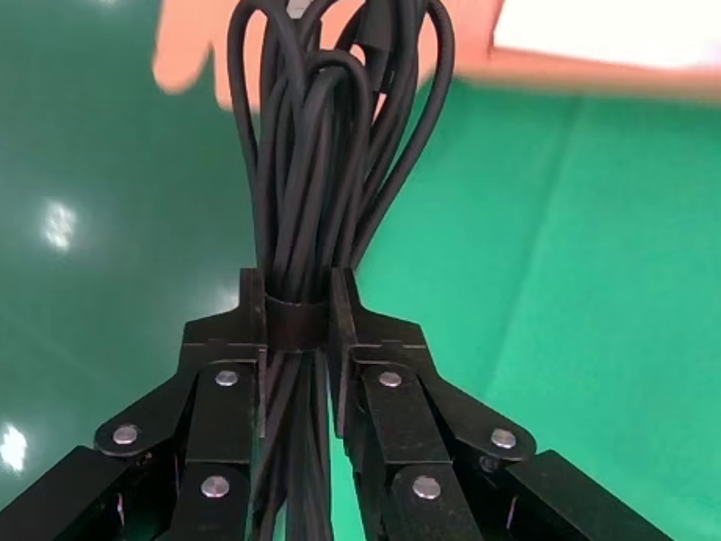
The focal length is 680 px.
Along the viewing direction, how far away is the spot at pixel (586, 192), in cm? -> Around 40.8 centimetres
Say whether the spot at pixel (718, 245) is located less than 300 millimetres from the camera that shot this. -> No
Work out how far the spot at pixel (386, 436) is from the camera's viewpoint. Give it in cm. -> Around 10.7 centimetres
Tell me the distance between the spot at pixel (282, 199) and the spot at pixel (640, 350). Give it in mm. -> Around 302 millimetres
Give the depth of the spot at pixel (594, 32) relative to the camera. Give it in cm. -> Around 39.6 centimetres
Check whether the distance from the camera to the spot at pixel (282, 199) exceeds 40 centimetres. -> No
